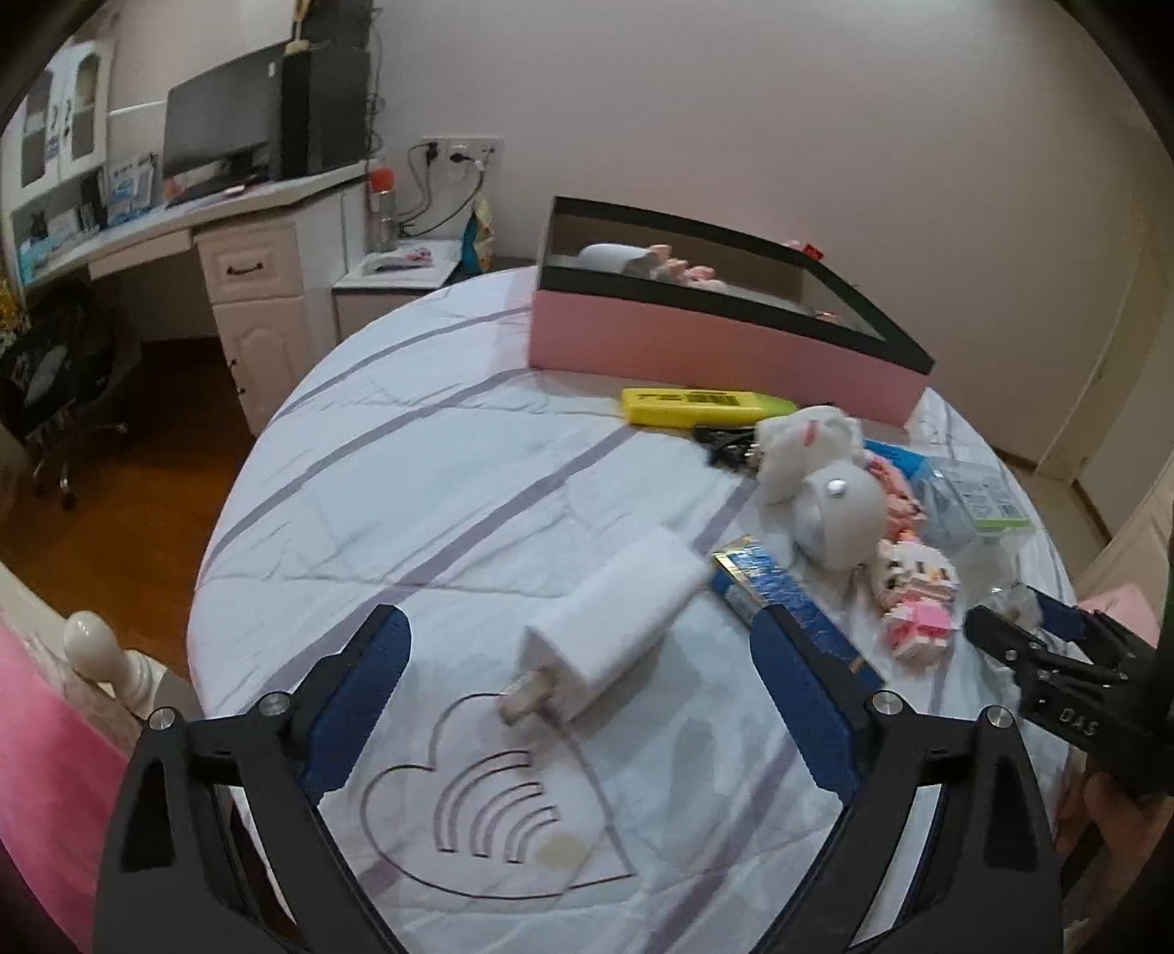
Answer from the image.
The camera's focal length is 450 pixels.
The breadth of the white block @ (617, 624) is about 0.9 in.
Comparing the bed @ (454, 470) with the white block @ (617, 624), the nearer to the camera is the white block.
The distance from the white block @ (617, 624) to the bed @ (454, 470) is 3.9 in.
